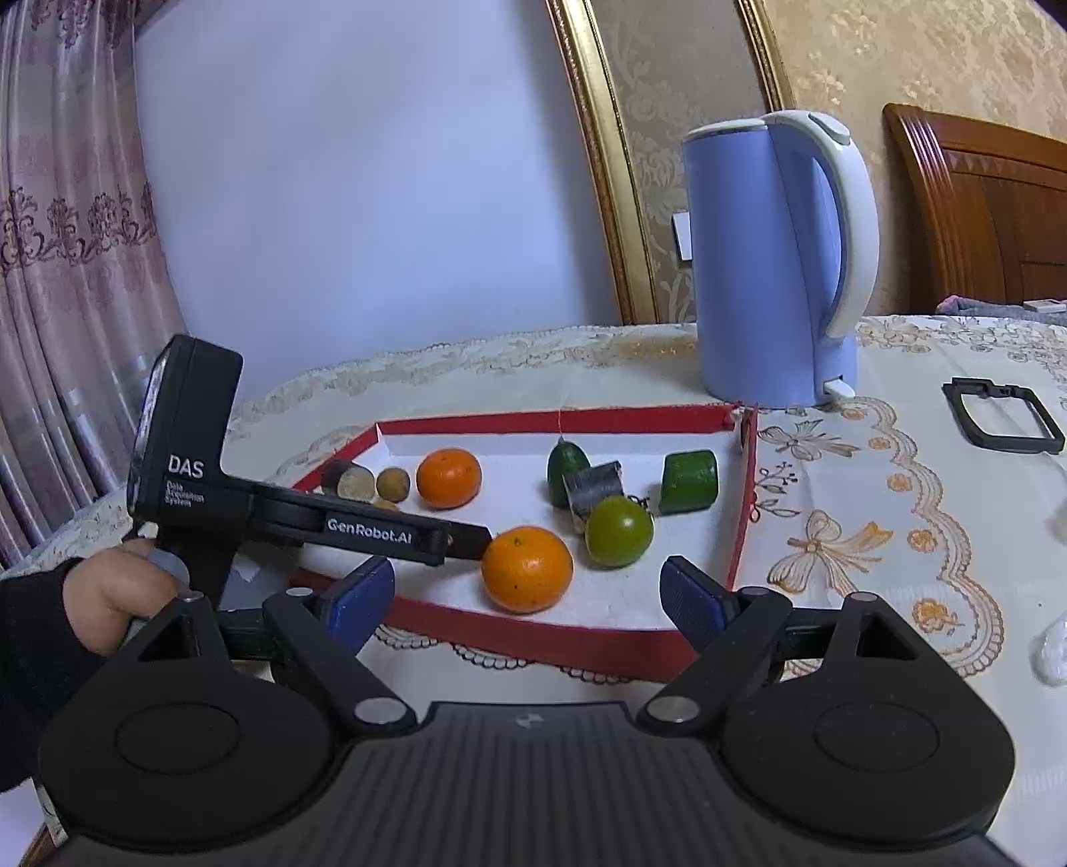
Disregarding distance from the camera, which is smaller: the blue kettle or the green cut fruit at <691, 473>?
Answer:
The green cut fruit
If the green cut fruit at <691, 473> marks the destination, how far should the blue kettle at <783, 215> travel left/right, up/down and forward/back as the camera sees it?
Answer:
Left 9.9cm; down 18.5cm; back 4.1cm
